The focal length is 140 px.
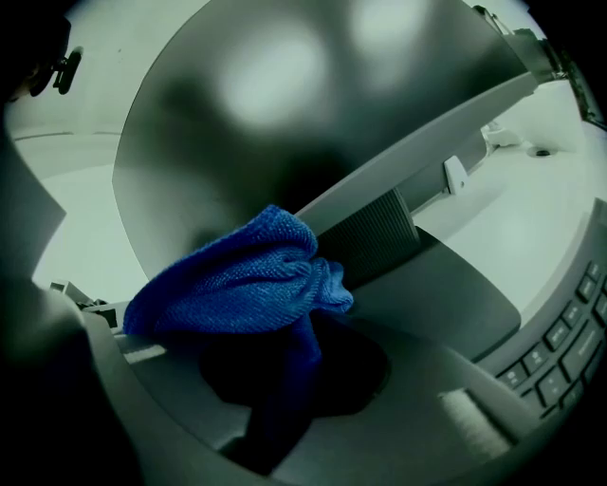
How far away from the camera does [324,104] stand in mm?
240

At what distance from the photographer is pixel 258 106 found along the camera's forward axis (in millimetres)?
244
